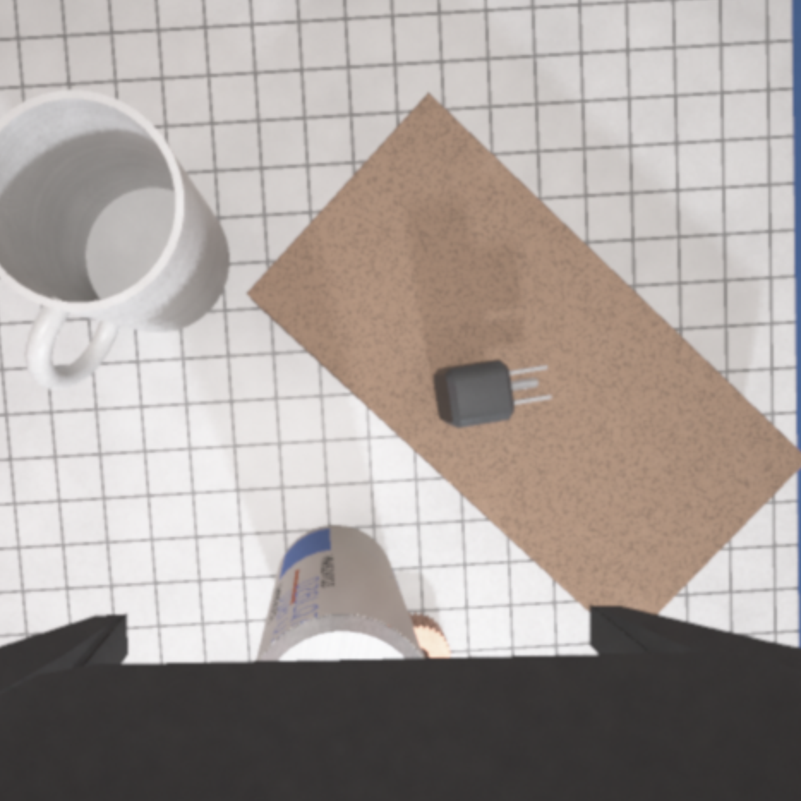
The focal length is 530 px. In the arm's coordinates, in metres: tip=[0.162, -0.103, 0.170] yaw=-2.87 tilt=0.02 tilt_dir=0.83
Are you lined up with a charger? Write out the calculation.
Charger: pixel (481, 391)
Where the gripper would land: (339, 482)
Offset right in the image ≈ 0.055 m
Offset up in the image ≈ 0.053 m
Image right, in the arm's axes = (cos(yaw), sin(yaw)) = (cos(-2.87), sin(-2.87)) = (-0.963, -0.268)
Image up, in the arm's axes = (-sin(yaw), cos(yaw)) = (0.268, -0.963)
Move = offset right × image right + offset up × image up = 0.055 × (-0.963, -0.268) + 0.053 × (0.268, -0.963) = (-0.039, -0.066) m
Goal = tip + move = (0.162, -0.103) + (-0.039, -0.066) = (0.123, -0.169) m
Distance to move = √((-0.039)² + (-0.066)²) = 0.077 m
Lined up (within 0.02 m)? 0.077 ≥ 0.02, so no
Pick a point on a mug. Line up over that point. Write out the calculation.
Mug: pixel (93, 225)
Where the gripper would land: (339, 482)
Offset right in the image ≈ -0.133 m
Offset up in the image ≈ 0.142 m
Image right, in the arm's axes = (cos(yaw), sin(yaw)) = (cos(-2.87), sin(-2.87)) = (-0.963, -0.268)
Image up, in the arm's axes = (-sin(yaw), cos(yaw)) = (0.268, -0.963)
Move = offset right × image right + offset up × image up = -0.133 × (-0.963, -0.268) + 0.142 × (0.268, -0.963) = (0.166, -0.101) m
Goal = tip + move = (0.162, -0.103) + (0.166, -0.101) = (0.328, -0.204) m
Distance to move = √(0.166² + (-0.101)²) = 0.194 m
Lined up to begin with (within 0.02 m)? 0.194 ≥ 0.02, so no
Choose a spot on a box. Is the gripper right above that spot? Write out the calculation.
Box: pixel (523, 297)
Where the gripper would land: (339, 482)
Offset right in the image ≈ 0.085 m
Offset up in the image ≈ 0.096 m
Image right, in the arm's axes = (cos(yaw), sin(yaw)) = (cos(-2.87), sin(-2.87)) = (-0.963, -0.268)
Image up, in the arm's axes = (-sin(yaw), cos(yaw)) = (0.268, -0.963)
Move = offset right × image right + offset up × image up = 0.085 × (-0.963, -0.268) + 0.096 × (0.268, -0.963) = (-0.056, -0.115) m
Goal = tip + move = (0.162, -0.103) + (-0.056, -0.115) = (0.106, -0.218) m
Distance to move = √((-0.056)² + (-0.115)²) = 0.128 m
Lined up (within 0.02 m)? 0.128 ≥ 0.02, so no
